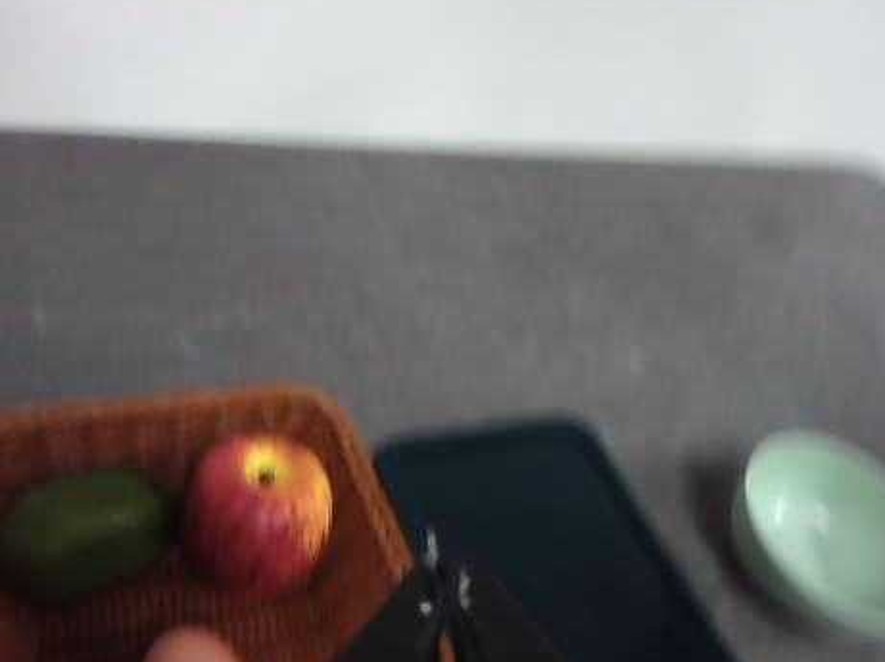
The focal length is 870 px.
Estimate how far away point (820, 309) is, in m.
0.830
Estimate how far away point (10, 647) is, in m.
0.375
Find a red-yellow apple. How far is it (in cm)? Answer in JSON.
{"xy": [258, 519], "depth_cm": 39.8}
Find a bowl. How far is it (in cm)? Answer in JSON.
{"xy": [834, 534], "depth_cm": 60.6}
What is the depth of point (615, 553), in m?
0.544
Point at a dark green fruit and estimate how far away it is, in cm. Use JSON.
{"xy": [87, 530], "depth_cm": 38.8}
